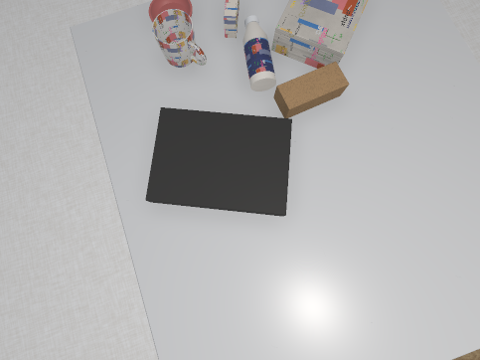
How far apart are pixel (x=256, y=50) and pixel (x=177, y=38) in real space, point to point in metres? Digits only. 0.182
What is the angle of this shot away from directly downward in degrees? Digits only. 10
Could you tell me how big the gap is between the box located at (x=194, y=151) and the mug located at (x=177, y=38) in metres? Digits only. 0.098
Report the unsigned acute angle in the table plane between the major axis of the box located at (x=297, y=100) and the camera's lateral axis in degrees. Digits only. 24
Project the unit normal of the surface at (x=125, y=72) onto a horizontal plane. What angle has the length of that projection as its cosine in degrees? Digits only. 90
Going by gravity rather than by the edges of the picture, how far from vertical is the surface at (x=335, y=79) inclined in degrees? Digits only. 90
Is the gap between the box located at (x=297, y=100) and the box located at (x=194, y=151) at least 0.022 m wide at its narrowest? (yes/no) No.
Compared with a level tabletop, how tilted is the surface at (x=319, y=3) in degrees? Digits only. 0
